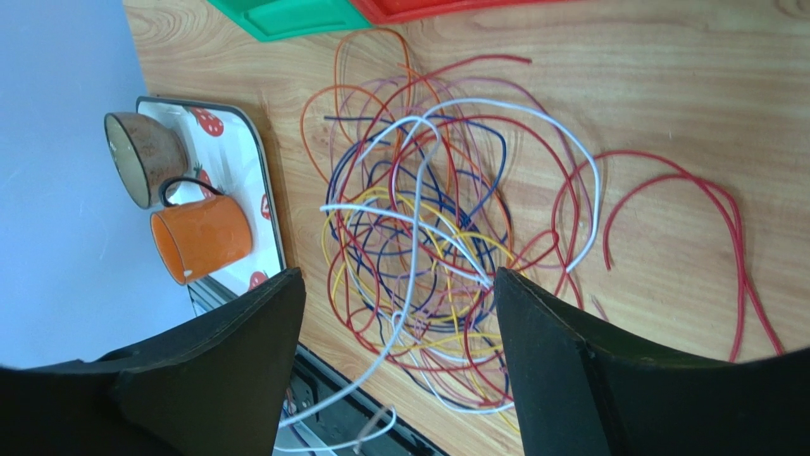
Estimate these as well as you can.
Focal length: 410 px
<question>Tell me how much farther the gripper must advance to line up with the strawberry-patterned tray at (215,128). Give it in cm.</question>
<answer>Roughly 30.1 cm.</answer>
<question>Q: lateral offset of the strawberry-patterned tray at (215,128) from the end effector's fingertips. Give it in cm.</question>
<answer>Roughly 21.2 cm left for the strawberry-patterned tray at (215,128).</answer>
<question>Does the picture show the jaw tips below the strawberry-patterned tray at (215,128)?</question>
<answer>Yes.</answer>
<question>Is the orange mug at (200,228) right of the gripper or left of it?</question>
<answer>The orange mug at (200,228)? left.</answer>
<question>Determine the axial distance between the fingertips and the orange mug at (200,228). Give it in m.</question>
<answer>0.201 m along the approach axis.</answer>
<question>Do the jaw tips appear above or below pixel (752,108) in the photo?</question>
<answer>The jaw tips appear below pixel (752,108) in the photo.</answer>
